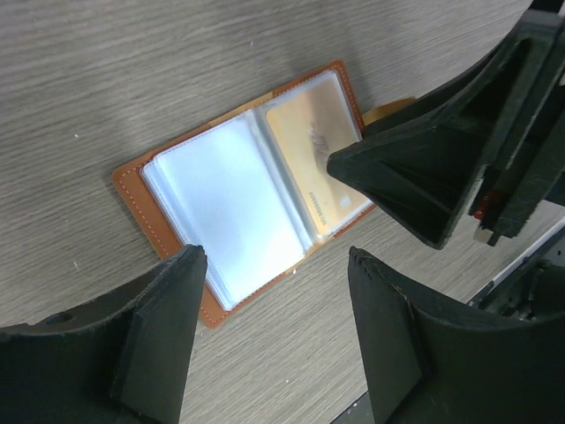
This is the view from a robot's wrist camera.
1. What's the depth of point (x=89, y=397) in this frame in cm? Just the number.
6.3
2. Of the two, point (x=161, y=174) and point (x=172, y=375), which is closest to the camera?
point (x=172, y=375)
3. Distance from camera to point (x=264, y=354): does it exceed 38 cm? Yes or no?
no
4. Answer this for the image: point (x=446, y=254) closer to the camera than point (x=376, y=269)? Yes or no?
no
